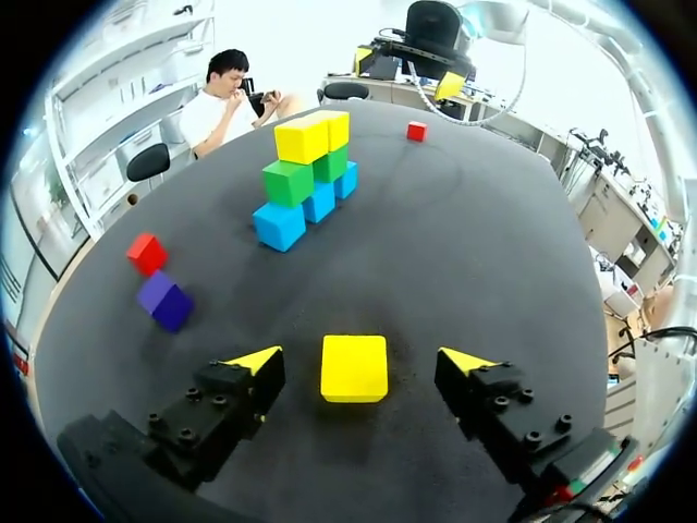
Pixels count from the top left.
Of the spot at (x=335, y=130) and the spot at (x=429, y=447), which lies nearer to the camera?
the spot at (x=429, y=447)
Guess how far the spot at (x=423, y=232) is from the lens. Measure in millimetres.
around 206 mm
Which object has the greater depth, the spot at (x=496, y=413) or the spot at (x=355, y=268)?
the spot at (x=355, y=268)
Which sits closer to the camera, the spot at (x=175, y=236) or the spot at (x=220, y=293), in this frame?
the spot at (x=220, y=293)
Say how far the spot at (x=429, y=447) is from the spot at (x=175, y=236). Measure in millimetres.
around 296 mm
